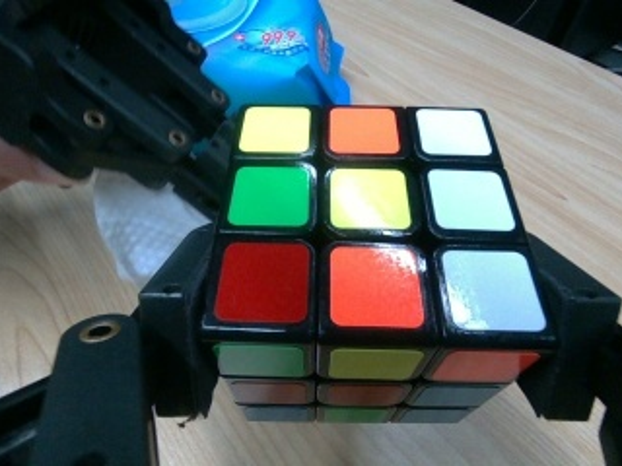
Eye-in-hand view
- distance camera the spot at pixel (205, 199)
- Around 5.1in
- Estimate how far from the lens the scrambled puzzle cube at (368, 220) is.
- Around 2.7in
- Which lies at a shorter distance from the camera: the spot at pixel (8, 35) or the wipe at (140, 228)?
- The spot at pixel (8, 35)
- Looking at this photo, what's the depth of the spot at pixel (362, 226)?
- Around 2.7in
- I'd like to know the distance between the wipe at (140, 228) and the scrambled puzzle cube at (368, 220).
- Around 3.7in
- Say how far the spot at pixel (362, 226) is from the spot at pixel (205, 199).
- Around 2.9in
